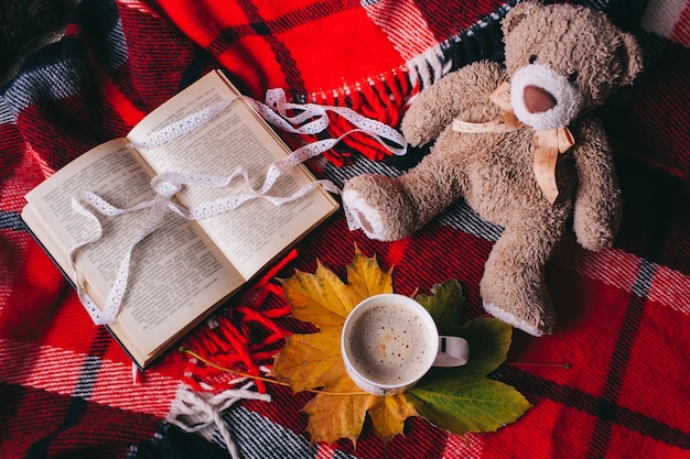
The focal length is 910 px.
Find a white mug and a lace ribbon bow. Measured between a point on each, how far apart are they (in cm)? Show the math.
White mug: at (395, 345), depth ≈ 75.9 cm
Lace ribbon bow: at (175, 178), depth ≈ 84.1 cm
Difference across the image ≈ 24.5 cm
Depth difference = 84.1 - 75.9 = 8.2 cm
Distance = √(difference across the image² + depth difference²) = √(24.5² + 8.2²) = 25.8 cm
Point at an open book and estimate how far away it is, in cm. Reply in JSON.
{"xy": [179, 241], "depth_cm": 83.1}
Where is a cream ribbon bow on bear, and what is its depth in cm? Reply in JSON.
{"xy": [540, 141], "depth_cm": 76.8}
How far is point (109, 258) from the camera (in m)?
0.814
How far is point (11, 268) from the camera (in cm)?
86.1
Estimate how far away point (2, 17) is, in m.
0.945
